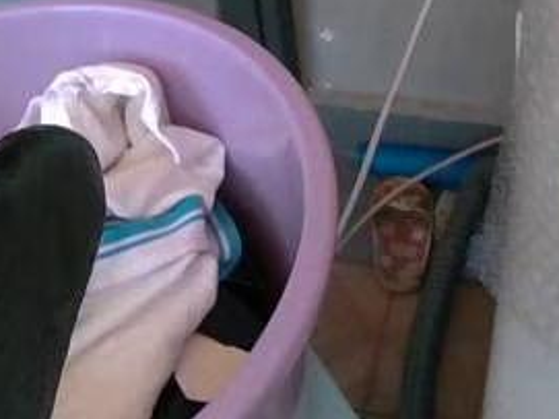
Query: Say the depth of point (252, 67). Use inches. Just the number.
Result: 16.7
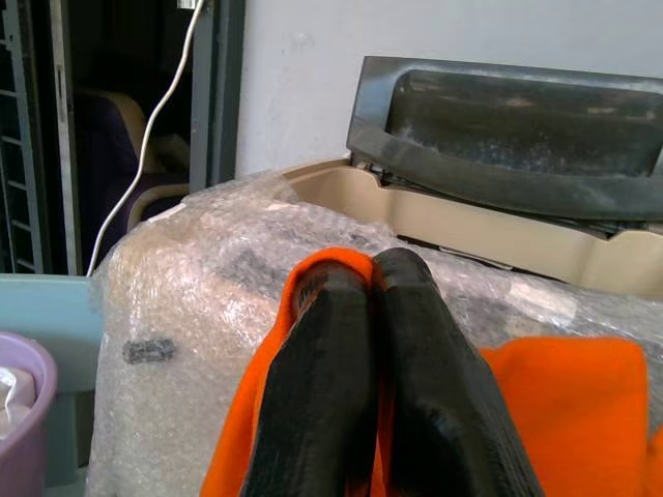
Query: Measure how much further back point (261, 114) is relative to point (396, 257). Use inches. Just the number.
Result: 29.7
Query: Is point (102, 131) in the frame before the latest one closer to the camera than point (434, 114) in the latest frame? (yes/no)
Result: yes
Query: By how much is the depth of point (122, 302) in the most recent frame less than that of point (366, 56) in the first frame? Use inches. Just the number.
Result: 29.1
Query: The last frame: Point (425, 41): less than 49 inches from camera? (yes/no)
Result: yes
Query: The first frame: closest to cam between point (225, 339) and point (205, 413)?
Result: point (205, 413)
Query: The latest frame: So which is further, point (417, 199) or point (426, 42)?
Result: point (426, 42)
